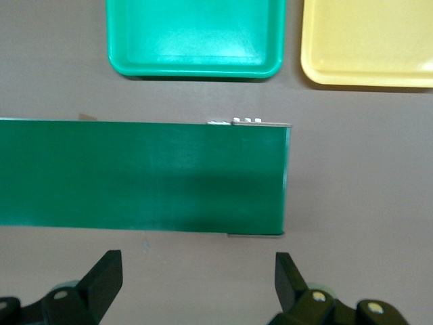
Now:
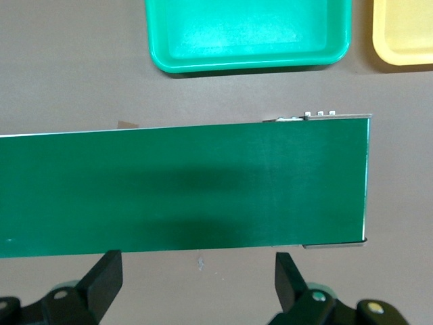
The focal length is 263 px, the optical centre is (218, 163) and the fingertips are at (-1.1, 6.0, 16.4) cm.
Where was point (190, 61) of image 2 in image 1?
[145, 66]
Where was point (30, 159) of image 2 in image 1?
out of view
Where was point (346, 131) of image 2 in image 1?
[267, 137]
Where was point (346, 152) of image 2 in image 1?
[267, 155]
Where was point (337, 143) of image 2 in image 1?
[259, 147]
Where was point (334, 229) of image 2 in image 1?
[256, 222]
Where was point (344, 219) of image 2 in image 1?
[265, 214]
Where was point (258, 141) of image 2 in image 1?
[195, 140]
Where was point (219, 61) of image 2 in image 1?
[170, 68]
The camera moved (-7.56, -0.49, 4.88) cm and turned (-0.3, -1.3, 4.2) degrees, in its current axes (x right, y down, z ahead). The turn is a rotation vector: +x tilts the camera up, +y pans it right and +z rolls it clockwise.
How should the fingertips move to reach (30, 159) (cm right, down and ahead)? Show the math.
Match in image 1: out of view, so can't triangulate
Depth by eye ≈ 30.0 cm
Right of the camera ≈ -21.8 cm
Down from the camera ≈ -0.5 cm
From the fingertips = (right, down, depth) - fingertips = (-21.8, -0.5, 30.0) - (-1.1, 6.0, 16.4) = (-20.7, -6.5, 13.6) cm
Between the fingers? no
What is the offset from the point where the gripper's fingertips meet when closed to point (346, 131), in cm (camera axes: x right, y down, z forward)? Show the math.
Match in image 1: (267, 137)
Lens distortion: small
Without the rotation = (267, 137) rotated by (0.3, 1.3, -4.2) degrees = (271, 132)
Parallax in x = 271 - 346 = -75 px
Pixels from centre = 271 - 218 = 53 px
Depth = (focal length × move right - pixels from centre × move ahead) / parallax = (263 × (-7.56) - 53 × 4.88) / (-75) = (-1988.28 - 258.64) / (-75) = -2246.92 / (-75) = 30.0 cm
Right of the camera = (x - centre x) × depth / focal length = (346 - 218) × 30.0 / 263 = 14.6 cm
Down from the camera = (y - centre y) × depth / focal length = (131 - 163) × 30.0 / 263 = -3.7 cm
From the fingertips = (right, down, depth) - fingertips = (14.6, -3.7, 30.0) - (-1.1, 6.0, 16.4) = (15.7, -9.7, 13.6) cm
Between the fingers? no
